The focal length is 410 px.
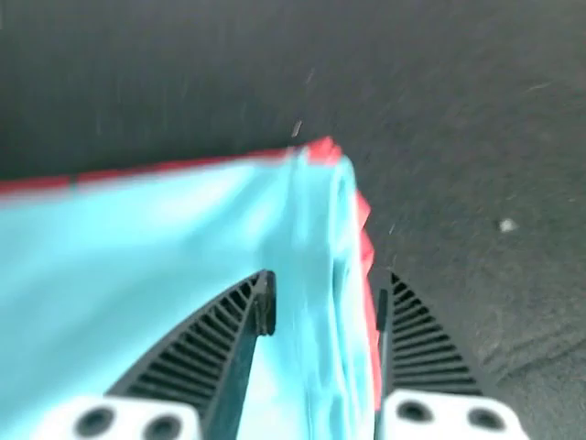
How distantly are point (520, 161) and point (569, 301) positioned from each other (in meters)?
0.083

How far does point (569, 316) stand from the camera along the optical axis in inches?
9.15

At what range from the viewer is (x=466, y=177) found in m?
0.236

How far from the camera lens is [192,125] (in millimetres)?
215

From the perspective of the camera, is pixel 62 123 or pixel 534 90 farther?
pixel 534 90

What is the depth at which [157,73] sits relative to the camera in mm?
217

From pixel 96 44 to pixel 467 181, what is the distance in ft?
0.695

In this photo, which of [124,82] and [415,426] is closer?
[415,426]

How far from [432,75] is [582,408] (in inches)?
7.97

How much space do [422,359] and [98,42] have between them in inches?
8.41

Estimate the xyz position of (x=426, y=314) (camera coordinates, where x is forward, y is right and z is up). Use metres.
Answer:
(0.107, 0.035, -0.026)

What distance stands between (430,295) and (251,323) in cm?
13.7

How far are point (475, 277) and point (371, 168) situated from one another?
0.269 ft

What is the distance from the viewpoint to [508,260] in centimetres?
23.2

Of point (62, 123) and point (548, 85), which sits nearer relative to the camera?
point (62, 123)

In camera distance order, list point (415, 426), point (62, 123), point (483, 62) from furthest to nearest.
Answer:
1. point (483, 62)
2. point (62, 123)
3. point (415, 426)

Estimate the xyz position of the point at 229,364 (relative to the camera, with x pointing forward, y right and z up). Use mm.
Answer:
(93, -13, -33)

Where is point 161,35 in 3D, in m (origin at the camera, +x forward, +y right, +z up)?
(0.220, -0.067, 0.094)

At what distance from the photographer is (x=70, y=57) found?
8.31 inches

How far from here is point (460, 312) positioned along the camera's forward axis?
0.223 metres

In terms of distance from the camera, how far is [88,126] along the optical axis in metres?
0.207

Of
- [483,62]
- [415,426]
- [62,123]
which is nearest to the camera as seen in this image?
[415,426]

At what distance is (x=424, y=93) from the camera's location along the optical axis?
24.0 cm
